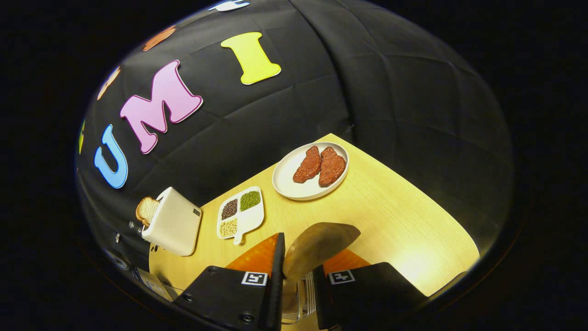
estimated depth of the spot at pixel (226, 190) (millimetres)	580
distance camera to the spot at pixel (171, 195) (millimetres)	329
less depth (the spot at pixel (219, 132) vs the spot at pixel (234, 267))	spot at pixel (234, 267)
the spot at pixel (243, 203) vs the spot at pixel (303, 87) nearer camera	spot at pixel (243, 203)
